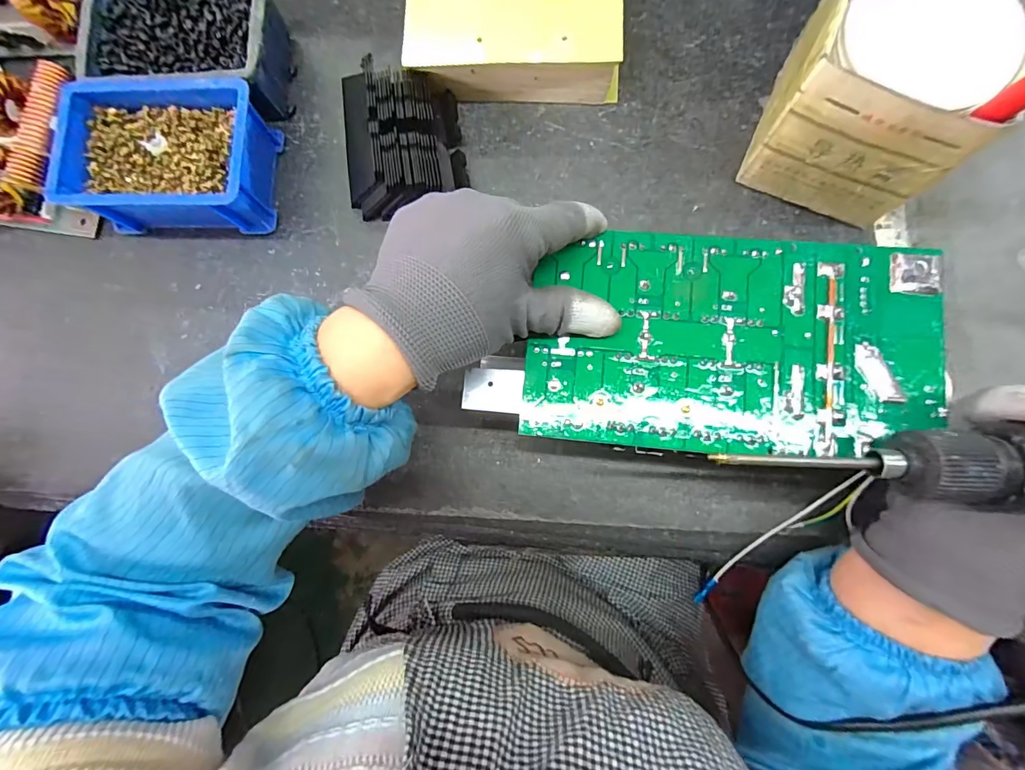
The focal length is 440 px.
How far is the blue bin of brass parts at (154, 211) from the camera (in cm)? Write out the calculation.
Opposite edges: (49, 152), (282, 152)
Real size ≈ 18.4 cm
Apparent size = 282 - 49 = 233 px
Distance = focal length × real size / apparent size = 440 × 18.4 / 233 = 34.7 cm
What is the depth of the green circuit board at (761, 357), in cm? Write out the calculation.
Opposite edges: (526, 347), (947, 371)
Real size ≈ 23.7 cm
Apparent size = √((947 - 526)² + (371 - 347)²) = 422 px
Distance = focal length × real size / apparent size = 440 × 23.7 / 422 = 24.7 cm
